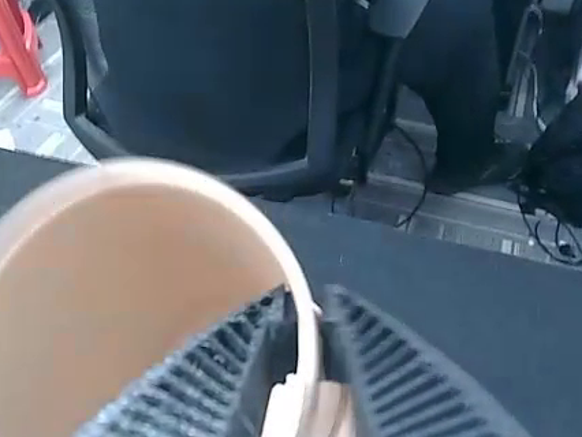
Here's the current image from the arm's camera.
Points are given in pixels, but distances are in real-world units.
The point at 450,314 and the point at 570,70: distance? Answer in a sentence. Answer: The segment joining the point at 450,314 and the point at 570,70 has a length of 0.844 m.
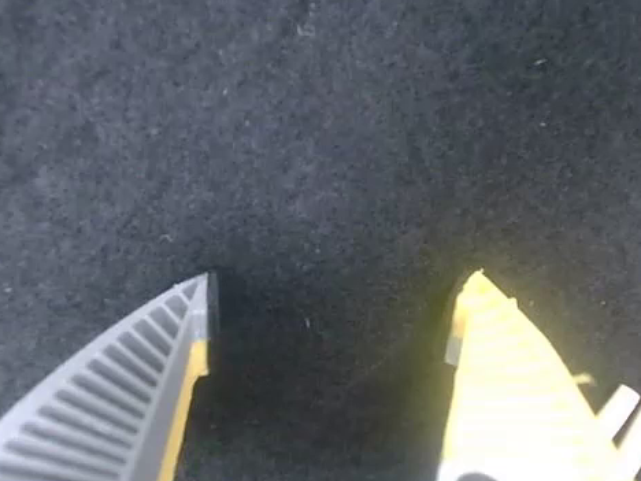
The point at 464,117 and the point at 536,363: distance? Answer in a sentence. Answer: The segment joining the point at 464,117 and the point at 536,363 has a length of 0.055 m.
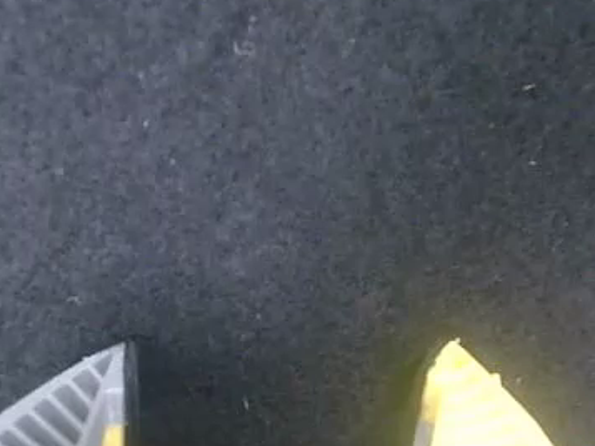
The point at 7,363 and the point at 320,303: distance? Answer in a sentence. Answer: The segment joining the point at 7,363 and the point at 320,303 has a length of 0.054 m.
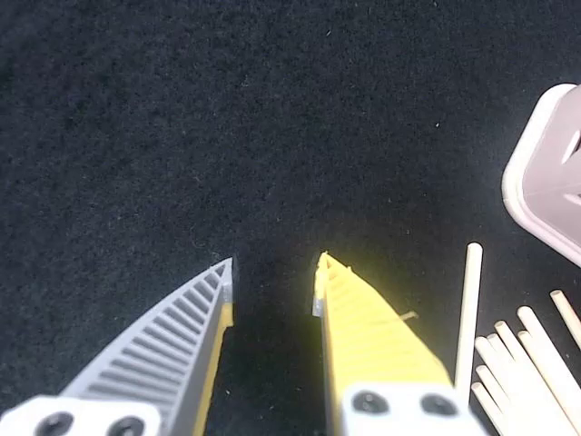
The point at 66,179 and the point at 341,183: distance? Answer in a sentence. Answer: The segment joining the point at 66,179 and the point at 341,183 has a length of 0.102 m.
